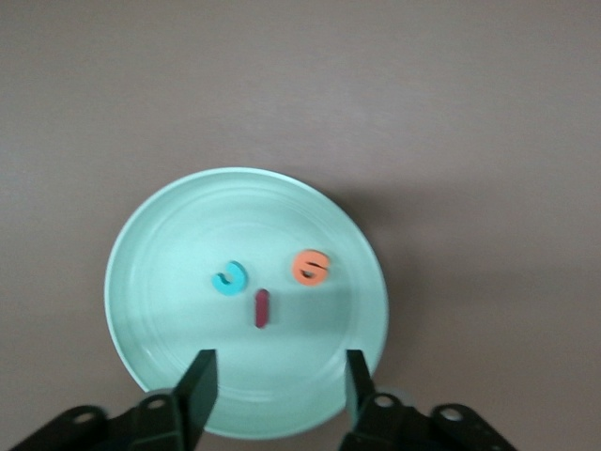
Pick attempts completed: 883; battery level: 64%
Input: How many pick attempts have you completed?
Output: 883 pick attempts
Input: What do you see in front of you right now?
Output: I see a round mint-green plate with a blue J-like piece, an orange S-like piece and a dark red bar-shaped piece on it, with my black gripper fingers in the foreground.
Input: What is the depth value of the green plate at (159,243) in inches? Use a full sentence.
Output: Judging by eye, the green plate at (159,243) is 10.0 inches from the camera.
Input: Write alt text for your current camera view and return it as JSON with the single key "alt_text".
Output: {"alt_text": "A pale green plate on a plain brownish-grey surface, holding three small letter-shaped pieces in blue, orange and dark red, with two black gripper fingers at the bottom edge."}
